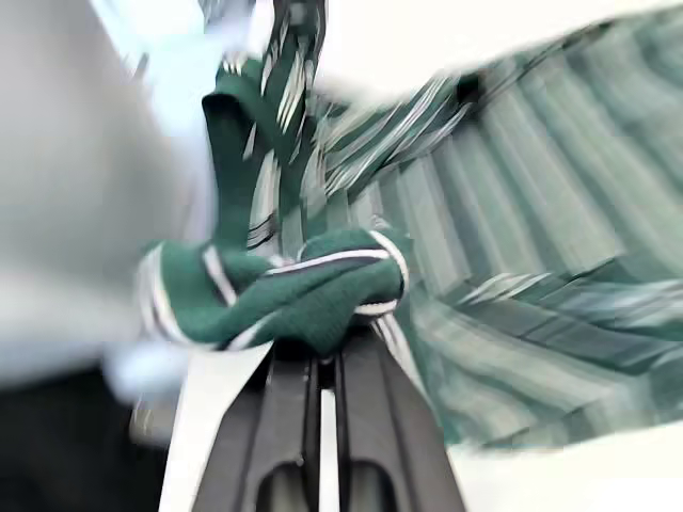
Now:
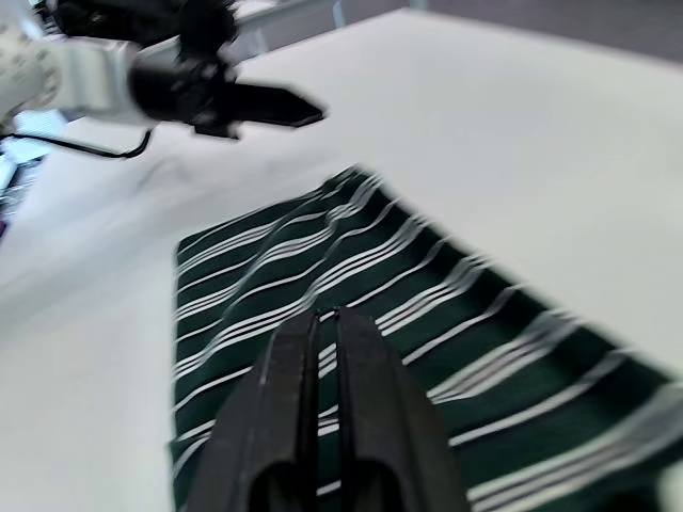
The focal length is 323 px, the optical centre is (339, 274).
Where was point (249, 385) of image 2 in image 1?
on the gripper
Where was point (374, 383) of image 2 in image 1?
on the gripper
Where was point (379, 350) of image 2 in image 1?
on the gripper
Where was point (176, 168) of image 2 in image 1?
out of view
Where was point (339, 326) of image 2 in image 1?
on the gripper
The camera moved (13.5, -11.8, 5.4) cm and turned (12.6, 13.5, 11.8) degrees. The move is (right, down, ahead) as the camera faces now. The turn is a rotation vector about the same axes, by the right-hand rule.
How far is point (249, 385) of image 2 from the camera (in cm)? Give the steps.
Same point in image 1: it moves with the camera, so can't triangulate
Depth ≈ 6.3 cm
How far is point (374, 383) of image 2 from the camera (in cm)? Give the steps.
Same point in image 1: it moves with the camera, so can't triangulate
Depth ≈ 6.2 cm
